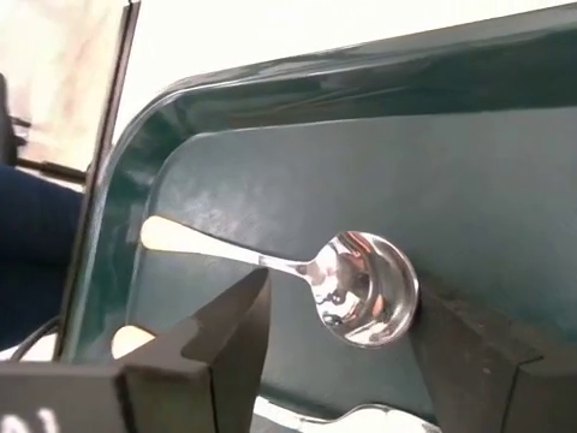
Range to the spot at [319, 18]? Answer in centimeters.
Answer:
18
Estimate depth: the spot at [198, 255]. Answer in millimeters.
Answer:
198
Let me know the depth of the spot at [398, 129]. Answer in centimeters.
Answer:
15
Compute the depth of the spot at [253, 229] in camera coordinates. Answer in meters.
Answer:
0.18
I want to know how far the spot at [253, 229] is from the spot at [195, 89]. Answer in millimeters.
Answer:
74
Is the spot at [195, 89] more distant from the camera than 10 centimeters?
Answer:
yes
